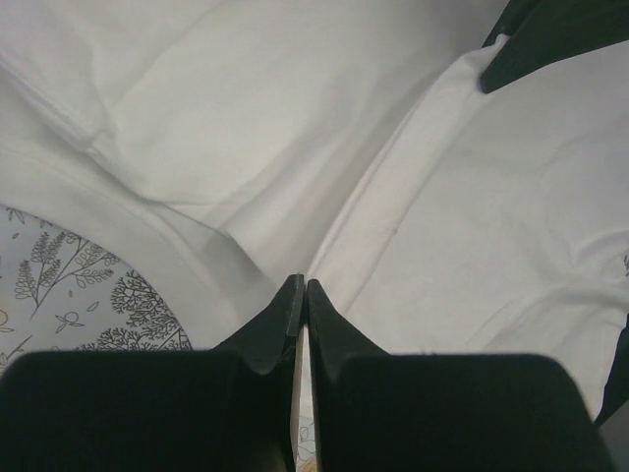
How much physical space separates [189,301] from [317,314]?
0.117m

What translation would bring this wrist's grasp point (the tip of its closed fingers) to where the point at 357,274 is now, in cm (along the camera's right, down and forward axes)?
(2.4, -0.2, 2.7)

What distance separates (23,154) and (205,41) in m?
0.095

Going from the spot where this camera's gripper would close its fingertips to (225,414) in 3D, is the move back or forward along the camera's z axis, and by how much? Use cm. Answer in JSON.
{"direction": "back", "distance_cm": 11.7}

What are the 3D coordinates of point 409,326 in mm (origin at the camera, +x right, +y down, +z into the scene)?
(68, 58, 254)

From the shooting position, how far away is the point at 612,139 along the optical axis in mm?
276

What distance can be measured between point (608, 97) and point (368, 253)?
228 mm

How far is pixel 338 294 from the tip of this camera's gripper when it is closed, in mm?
30

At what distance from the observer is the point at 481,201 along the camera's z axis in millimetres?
249

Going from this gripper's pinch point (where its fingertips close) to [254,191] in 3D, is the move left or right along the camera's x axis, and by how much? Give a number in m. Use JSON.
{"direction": "left", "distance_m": 0.026}

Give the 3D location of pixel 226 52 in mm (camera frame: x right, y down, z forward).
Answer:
(-38, -88, 181)

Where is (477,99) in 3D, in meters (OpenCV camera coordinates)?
(0.082, -0.067, 0.184)

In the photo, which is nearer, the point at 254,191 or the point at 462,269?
the point at 254,191

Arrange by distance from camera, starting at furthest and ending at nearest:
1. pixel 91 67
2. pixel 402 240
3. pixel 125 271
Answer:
1. pixel 402 240
2. pixel 125 271
3. pixel 91 67

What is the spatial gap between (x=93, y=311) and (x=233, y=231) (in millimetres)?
79

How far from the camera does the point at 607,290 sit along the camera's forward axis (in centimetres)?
31.1

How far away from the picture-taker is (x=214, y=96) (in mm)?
184

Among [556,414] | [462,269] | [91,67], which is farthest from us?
[462,269]

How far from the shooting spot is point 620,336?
33.0 cm

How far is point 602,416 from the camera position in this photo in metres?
0.352

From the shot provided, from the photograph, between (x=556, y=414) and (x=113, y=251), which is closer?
(x=556, y=414)

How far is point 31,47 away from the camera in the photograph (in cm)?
15.7

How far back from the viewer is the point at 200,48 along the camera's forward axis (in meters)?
0.177

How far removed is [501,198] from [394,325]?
111mm

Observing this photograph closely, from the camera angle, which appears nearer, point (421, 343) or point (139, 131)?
point (139, 131)

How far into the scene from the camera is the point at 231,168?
0.636 ft
